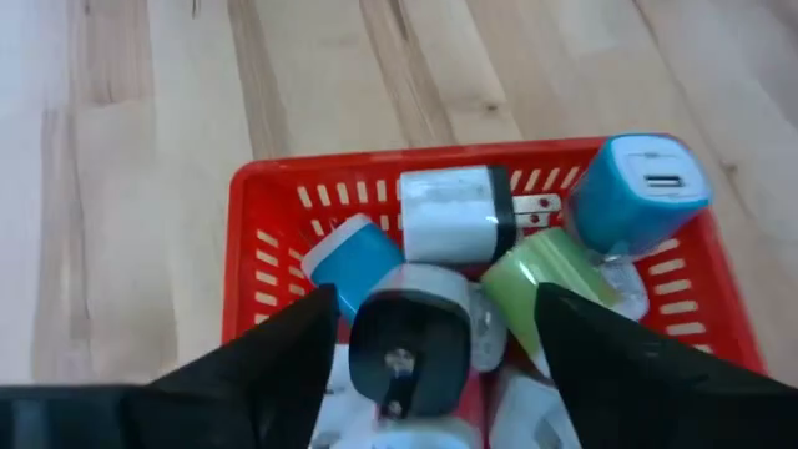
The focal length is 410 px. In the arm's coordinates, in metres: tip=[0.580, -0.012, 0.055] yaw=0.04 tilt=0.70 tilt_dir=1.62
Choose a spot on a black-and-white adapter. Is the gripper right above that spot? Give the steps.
Black-and-white adapter: at (409, 349)
Spot straight below the gripper: (439, 298)
Error right in the image ≈ -0.009 m
Error up in the image ≈ -0.014 m
Image right, in the arm's axes = (cos(yaw), sin(yaw)) = (cos(0.04), sin(0.04)) = (0.999, 0.040)
Image up, in the arm's axes = (-sin(yaw), cos(yaw)) = (-0.040, 0.999)
Move = error right × image right + error up × image up = -0.009 × (0.999, 0.040) + (-0.014) × (-0.040, 0.999) = (-0.008, -0.014) m
Goal = tip + move = (0.580, -0.012) + (-0.008, -0.014) = (0.572, -0.026) m
Length of the move = √((-0.008)² + (-0.014)²) = 0.016 m
Lined up (within 0.02 m)? 0.016 < 0.02, so yes
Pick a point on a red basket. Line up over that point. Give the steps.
Red basket: at (268, 200)
Spot straight below the gripper: (439, 298)
Error right in the image ≈ -0.055 m
Error up in the image ≈ 0.035 m
Image right, in the arm's axes = (cos(yaw), sin(yaw)) = (cos(0.04), sin(0.04)) = (0.999, 0.040)
Image up, in the arm's axes = (-sin(yaw), cos(yaw)) = (-0.040, 0.999)
Move = error right × image right + error up × image up = -0.055 × (0.999, 0.040) + 0.035 × (-0.040, 0.999) = (-0.056, 0.033) m
Goal = tip + move = (0.580, -0.012) + (-0.056, 0.033) = (0.524, 0.021) m
Length of the move = √((-0.056)² + 0.033²) = 0.065 m
Lined up before the move (within 0.02 m)? 0.065 ≥ 0.02, so no
